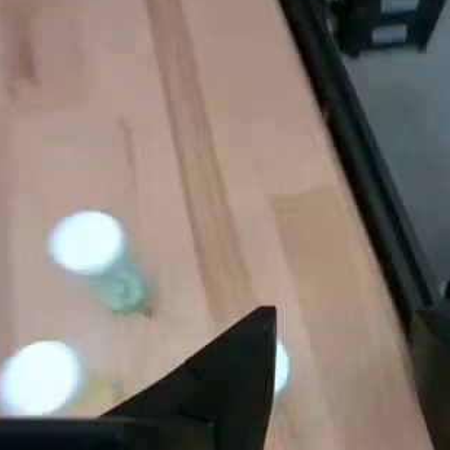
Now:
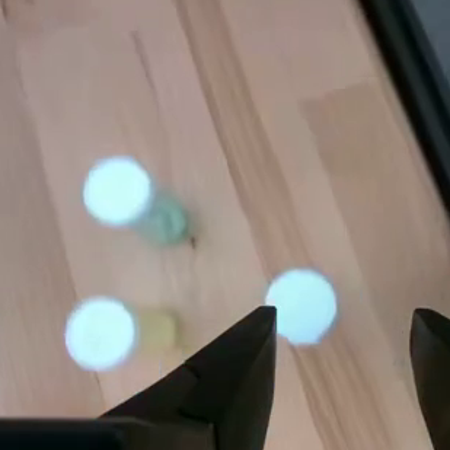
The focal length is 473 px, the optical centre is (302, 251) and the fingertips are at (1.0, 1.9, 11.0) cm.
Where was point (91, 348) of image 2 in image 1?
[26, 393]
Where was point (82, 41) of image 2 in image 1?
[74, 122]
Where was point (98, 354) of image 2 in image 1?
[33, 400]
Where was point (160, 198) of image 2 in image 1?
[125, 263]
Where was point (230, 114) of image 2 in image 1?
[203, 200]
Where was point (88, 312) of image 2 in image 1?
[29, 353]
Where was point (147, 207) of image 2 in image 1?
[115, 261]
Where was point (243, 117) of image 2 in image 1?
[215, 204]
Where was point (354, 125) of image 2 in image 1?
[315, 222]
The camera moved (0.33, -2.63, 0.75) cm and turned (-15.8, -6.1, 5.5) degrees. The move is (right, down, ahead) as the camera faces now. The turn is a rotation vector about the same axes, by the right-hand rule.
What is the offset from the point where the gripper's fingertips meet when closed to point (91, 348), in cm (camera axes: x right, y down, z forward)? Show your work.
In image 1: (26, 393)
Lens distortion: small
With the camera's turn undone = (26, 393) rotated by (15.8, 6.1, -5.5) degrees = (108, 276)
Shift in y = 276 - 348 = -72 px
Pixels from centre = 276 - 251 = 25 px
Depth = (focal length · move down - pixels from centre · move ahead) / shift = (473 · (-2.63) - 25 · 0.75) / (-72) = (-1243.99 - 18.75) / (-72) = -1262.74 / (-72) = 17.5 cm
Right of the camera = (x - centre x) · depth / focal length = (91 - 302) · 17.5 / 473 = -7.8 cm
Down from the camera = (y - centre y) · depth / focal length = (348 - 251) · 17.5 / 473 = 3.6 cm
From the fingertips = (right, down, depth) - fingertips = (-7.8, 3.6, 17.5) - (1.0, 1.9, 11.0) = (-8.8, 1.7, 6.5) cm
Between the fingers? no
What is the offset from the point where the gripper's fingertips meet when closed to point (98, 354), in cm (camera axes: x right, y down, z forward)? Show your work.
In image 1: (33, 400)
Lens distortion: small
With the camera's turn undone = (33, 400) rotated by (15.8, 6.1, -5.5) degrees = (115, 281)
Shift in y = 281 - 354 = -73 px
Pixels from centre = 281 - 251 = 30 px
Depth = (focal length · move down - pixels from centre · move ahead) / shift = (473 · (-2.63) - 30 · 0.75) / (-73) = (-1243.99 - 22.5) / (-73) = -1266.49 / (-73) = 17.3 cm
Right of the camera = (x - centre x) · depth / focal length = (98 - 302) · 17.3 / 473 = -7.5 cm
Down from the camera = (y - centre y) · depth / focal length = (354 - 251) · 17.3 / 473 = 3.8 cm
From the fingertips = (right, down, depth) - fingertips = (-7.5, 3.8, 17.3) - (1.0, 1.9, 11.0) = (-8.5, 1.9, 6.3) cm
Between the fingers? no
